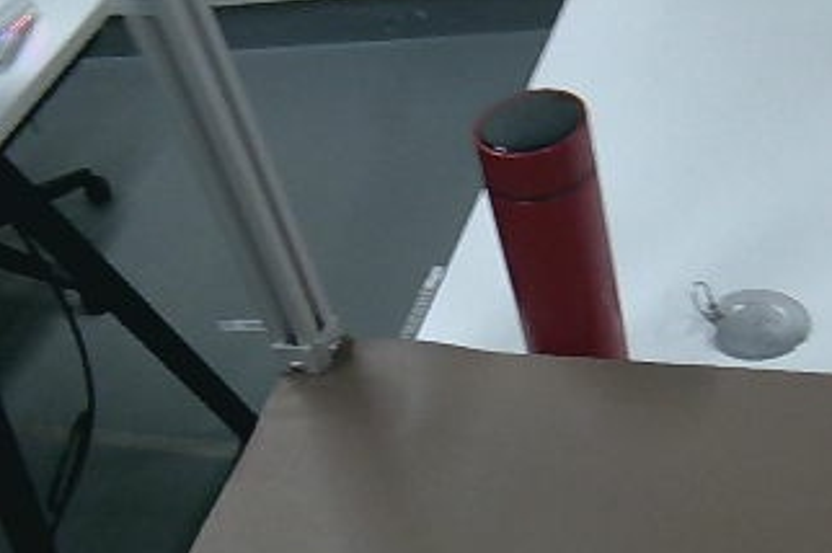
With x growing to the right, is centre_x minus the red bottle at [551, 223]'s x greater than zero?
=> no
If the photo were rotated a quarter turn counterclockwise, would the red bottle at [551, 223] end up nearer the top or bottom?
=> top
